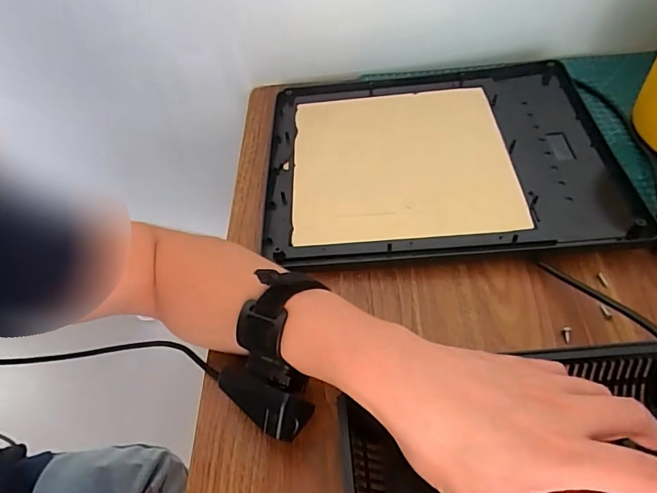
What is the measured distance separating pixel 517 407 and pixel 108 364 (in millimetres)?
967

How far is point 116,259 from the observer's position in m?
0.32

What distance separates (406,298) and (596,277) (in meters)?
0.16

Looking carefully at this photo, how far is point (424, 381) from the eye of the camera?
0.799 ft

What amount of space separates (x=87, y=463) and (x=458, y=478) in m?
0.36

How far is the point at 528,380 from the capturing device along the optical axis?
10.00 inches

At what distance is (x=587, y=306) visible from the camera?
0.38 m

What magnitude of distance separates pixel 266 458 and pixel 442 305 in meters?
0.19

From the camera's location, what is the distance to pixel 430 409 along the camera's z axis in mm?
235

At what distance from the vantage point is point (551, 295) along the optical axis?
0.39 meters

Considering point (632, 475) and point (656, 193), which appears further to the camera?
point (656, 193)

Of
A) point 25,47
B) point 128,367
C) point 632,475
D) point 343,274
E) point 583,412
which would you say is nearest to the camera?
point 632,475

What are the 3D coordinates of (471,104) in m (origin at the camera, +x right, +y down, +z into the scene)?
(0.166, -0.166, 0.535)

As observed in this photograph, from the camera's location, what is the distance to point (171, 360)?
3.389 feet

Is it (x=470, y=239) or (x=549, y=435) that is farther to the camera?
(x=470, y=239)

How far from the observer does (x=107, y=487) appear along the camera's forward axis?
407 millimetres

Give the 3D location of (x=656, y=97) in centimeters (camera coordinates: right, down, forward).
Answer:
(32.5, -14.8, 46.0)

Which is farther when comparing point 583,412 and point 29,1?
point 29,1

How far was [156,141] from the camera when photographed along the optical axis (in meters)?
0.71

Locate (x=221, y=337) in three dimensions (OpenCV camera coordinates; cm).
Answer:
(-7.9, 6.7, 33.5)

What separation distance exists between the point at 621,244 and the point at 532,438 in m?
0.25

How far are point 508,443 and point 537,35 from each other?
556mm

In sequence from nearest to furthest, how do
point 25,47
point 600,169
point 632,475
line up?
point 632,475
point 600,169
point 25,47
